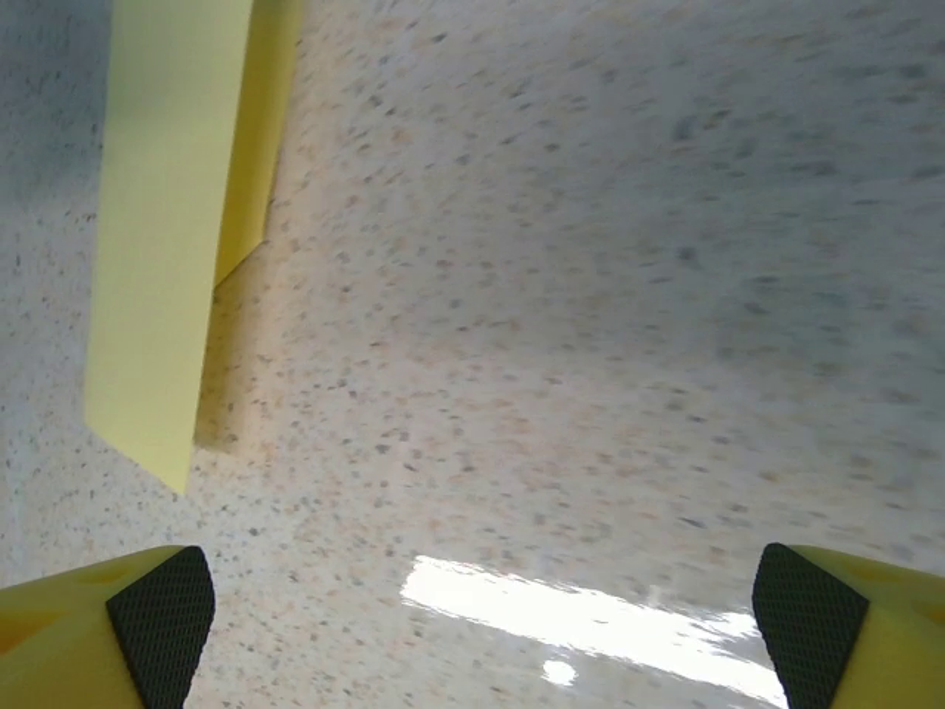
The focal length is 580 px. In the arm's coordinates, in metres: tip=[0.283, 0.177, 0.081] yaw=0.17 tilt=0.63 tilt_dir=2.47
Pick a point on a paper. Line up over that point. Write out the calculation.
Paper: pixel (170, 220)
Where the gripper would land: (600, 483)
Gap right in the image ≈ -0.165 m
Gap up in the image ≈ 0.090 m
Image right, in the arm's axes = (cos(yaw), sin(yaw)) = (cos(0.17), sin(0.17)) = (0.986, 0.169)
Image up, in the arm's axes = (-sin(yaw), cos(yaw)) = (-0.169, 0.986)
Move = gap right · image right + gap up · image up = -0.165 · (0.986, 0.169) + 0.090 · (-0.169, 0.986) = (-0.178, 0.061) m
New position = tip + move = (0.283, 0.177) + (-0.178, 0.061) = (0.105, 0.238) m
Length of the move = √((-0.178)² + 0.061²) = 0.188 m
Lined up already (within 0.02 m)? 0.188 ≥ 0.02, so no
